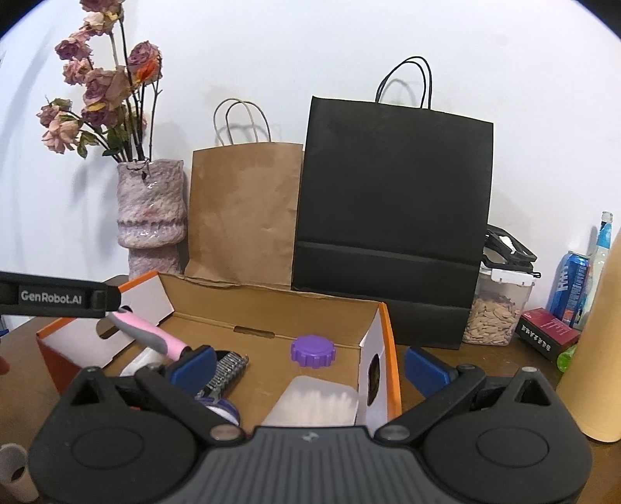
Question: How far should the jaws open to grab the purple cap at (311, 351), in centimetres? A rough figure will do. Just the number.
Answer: 5

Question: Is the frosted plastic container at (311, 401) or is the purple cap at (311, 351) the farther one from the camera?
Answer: purple cap

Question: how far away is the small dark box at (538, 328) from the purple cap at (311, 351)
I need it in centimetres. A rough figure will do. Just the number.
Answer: 37

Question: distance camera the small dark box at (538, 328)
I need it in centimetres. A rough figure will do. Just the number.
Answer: 36

